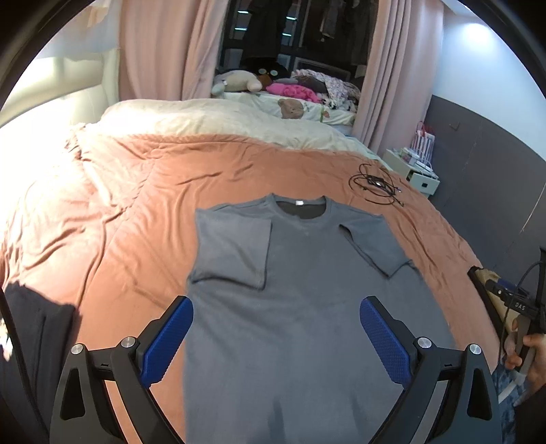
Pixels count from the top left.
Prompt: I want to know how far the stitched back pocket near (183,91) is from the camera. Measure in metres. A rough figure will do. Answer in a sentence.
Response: No stitched back pocket in view, so I can't say.

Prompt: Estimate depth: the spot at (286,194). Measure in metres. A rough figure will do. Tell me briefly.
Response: Approximately 0.63 m.

